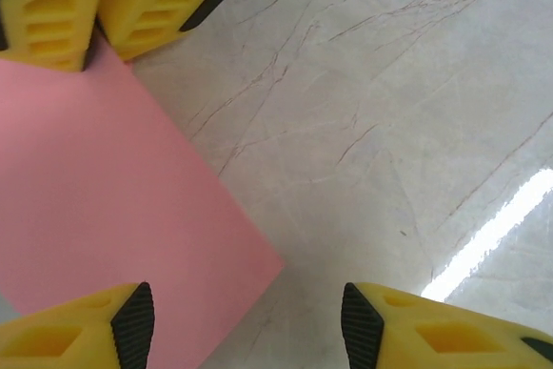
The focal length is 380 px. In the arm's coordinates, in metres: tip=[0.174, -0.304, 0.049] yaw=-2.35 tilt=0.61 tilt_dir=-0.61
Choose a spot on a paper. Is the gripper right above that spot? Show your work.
Paper: at (87, 179)
Going straight down, the gripper lands at: (256, 282)
Offset right in the image ≈ -0.060 m
Offset up in the image ≈ 0.035 m
Image right, in the arm's axes = (cos(yaw), sin(yaw)) = (cos(-2.35), sin(-2.35)) = (-0.703, -0.711)
Image up, in the arm's axes = (-sin(yaw), cos(yaw)) = (0.711, -0.703)
Move = offset right × image right + offset up × image up = -0.060 × (-0.703, -0.711) + 0.035 × (0.711, -0.703) = (0.067, 0.018) m
Target = tip + move = (0.174, -0.304) + (0.067, 0.018) = (0.241, -0.286) m
Distance to move = √(0.067² + 0.018²) = 0.069 m
Lined up (within 0.02 m)? 0.069 ≥ 0.02, so no
